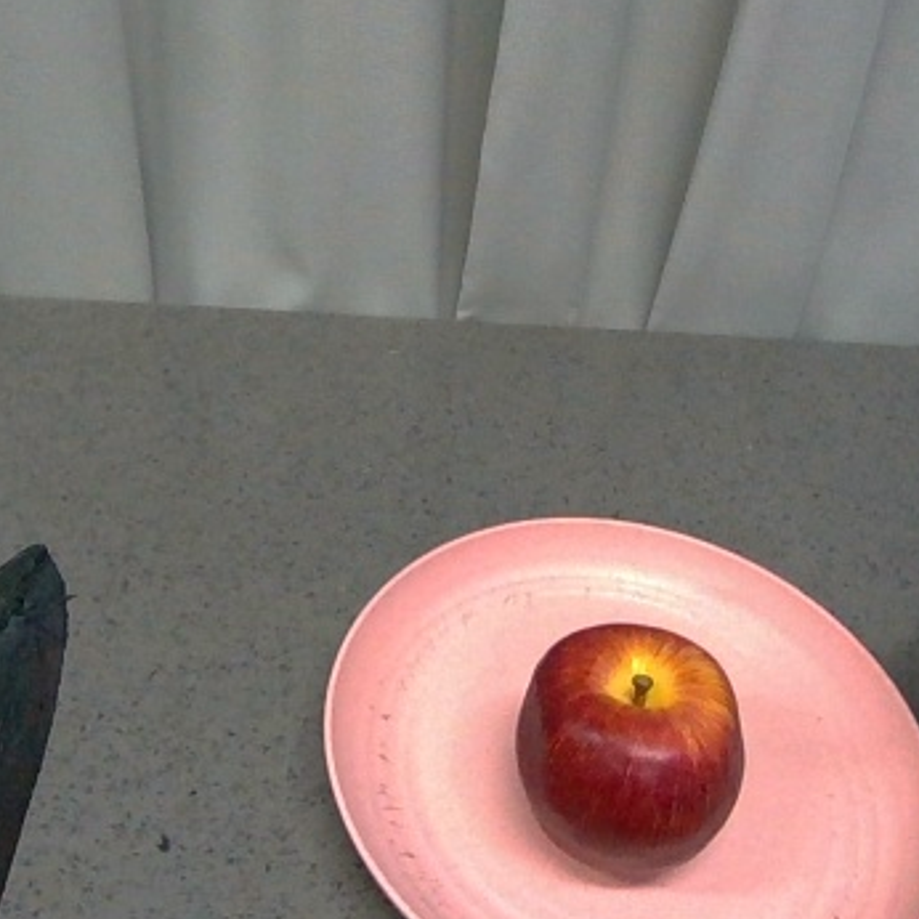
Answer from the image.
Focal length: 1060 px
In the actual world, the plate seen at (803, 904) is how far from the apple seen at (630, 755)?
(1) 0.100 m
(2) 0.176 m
1
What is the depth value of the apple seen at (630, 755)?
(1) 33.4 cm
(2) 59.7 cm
1
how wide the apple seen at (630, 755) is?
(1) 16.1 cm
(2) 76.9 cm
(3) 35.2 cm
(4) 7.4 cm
4
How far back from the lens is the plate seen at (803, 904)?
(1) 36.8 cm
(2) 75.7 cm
1
